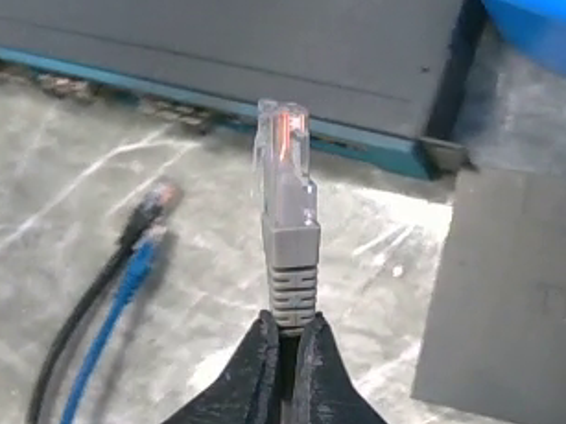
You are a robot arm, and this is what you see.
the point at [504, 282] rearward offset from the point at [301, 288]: 14.8 cm
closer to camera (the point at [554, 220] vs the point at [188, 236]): The point at [554, 220]
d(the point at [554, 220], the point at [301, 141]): 18.2 cm
